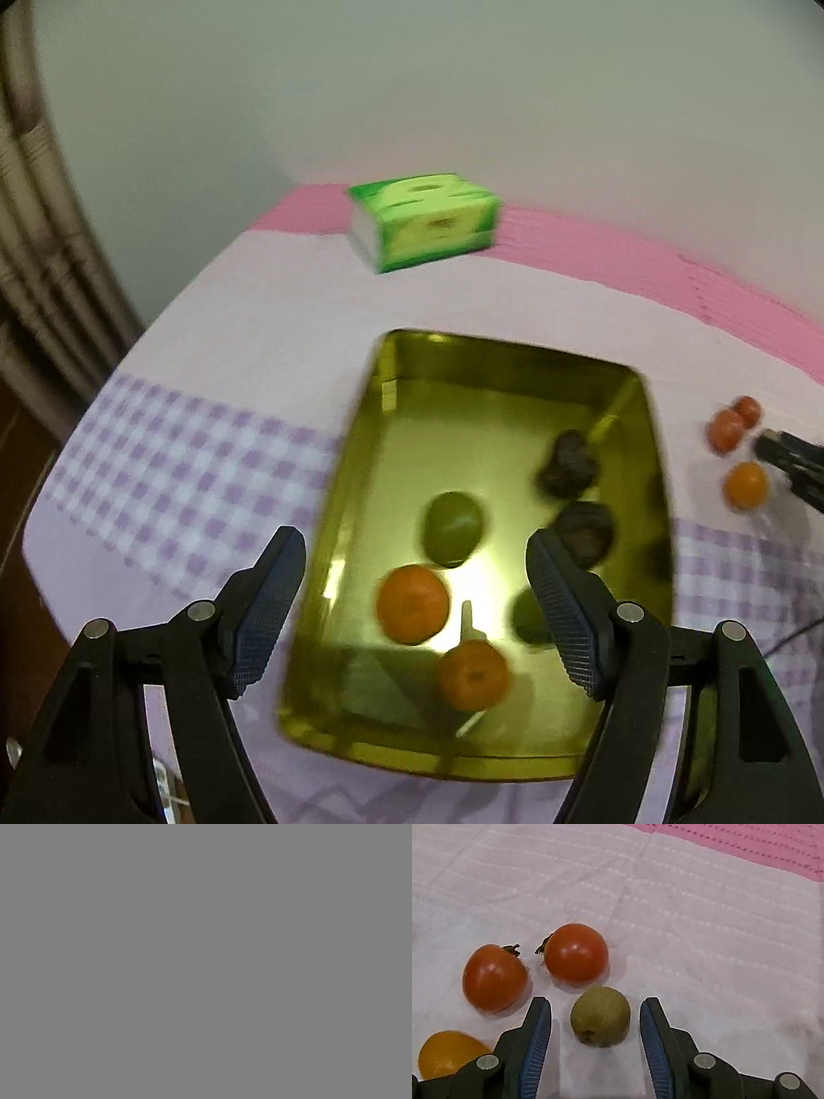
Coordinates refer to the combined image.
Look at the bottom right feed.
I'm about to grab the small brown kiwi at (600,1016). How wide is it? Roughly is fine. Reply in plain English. The small brown kiwi at (600,1016) is approximately 26 mm in width.
